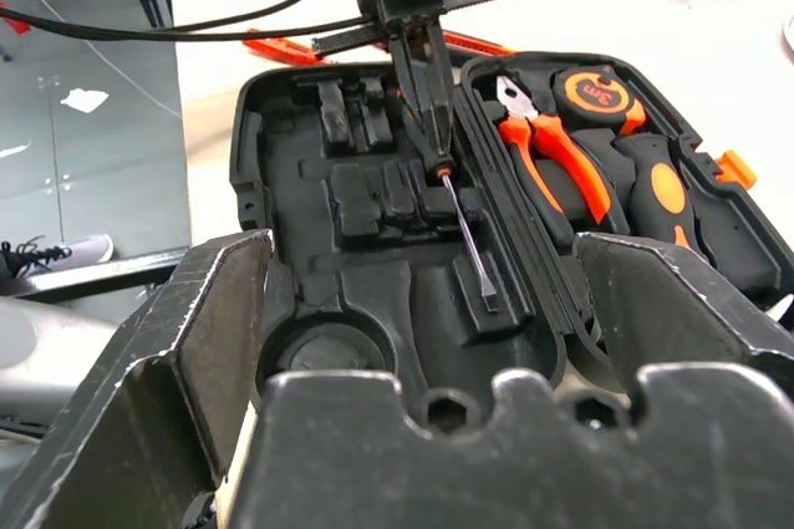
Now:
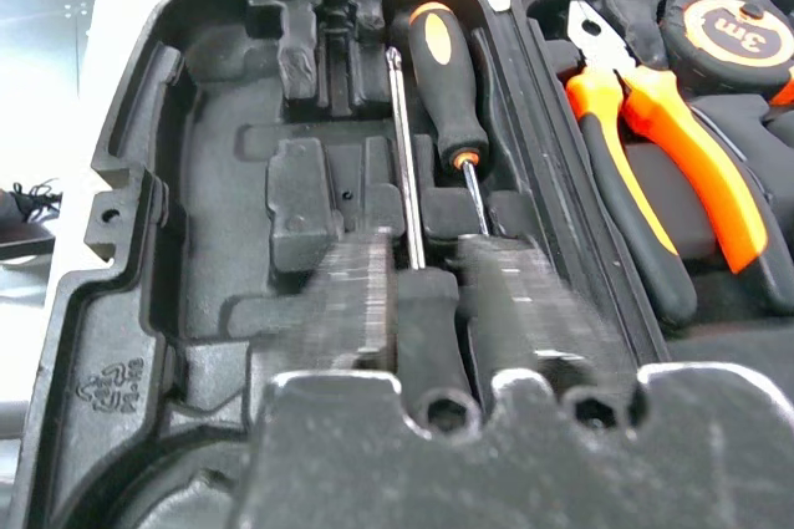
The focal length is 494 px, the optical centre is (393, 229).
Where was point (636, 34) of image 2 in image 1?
[538, 95]
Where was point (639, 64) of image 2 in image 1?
[540, 113]
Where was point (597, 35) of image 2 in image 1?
[515, 97]
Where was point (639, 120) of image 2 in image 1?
[541, 145]
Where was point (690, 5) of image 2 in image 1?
[568, 77]
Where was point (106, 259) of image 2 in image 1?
[245, 232]
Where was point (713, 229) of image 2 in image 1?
[585, 202]
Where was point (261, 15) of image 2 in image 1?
[304, 91]
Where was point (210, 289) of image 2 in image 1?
[299, 250]
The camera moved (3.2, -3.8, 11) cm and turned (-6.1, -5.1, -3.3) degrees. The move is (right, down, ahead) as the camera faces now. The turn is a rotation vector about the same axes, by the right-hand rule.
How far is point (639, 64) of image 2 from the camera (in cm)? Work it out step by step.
In image 1: (540, 113)
Lens distortion: small
Corrected for the turn = (540, 113) rotated by (6.1, 5.1, 3.3) degrees = (603, 62)
Disparity in x = 603 − 639 = -36 px
Pixels from centre = 603 − 393 = 210 px
Depth = (focal length × move right − pixels from centre × move ahead) / disparity = (494 × 3.2 − 210 × 11) / (-36) = (1580.8 − 2310) / (-36) = -729.2 / (-36) = 20.3 cm
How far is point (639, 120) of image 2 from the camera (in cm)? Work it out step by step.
In image 1: (541, 145)
Lens distortion: small
Corrected for the turn = (541, 145) rotated by (6.1, 5.1, 3.3) degrees = (601, 97)
Disparity in x = 601 − 639 = -38 px
Pixels from centre = 601 − 393 = 208 px
Depth = (focal length × move right − pixels from centre × move ahead) / disparity = (494 × 3.2 − 208 × 11) / (-38) = (1580.8 − 2288) / (-38) = -707.2 / (-38) = 18.6 cm
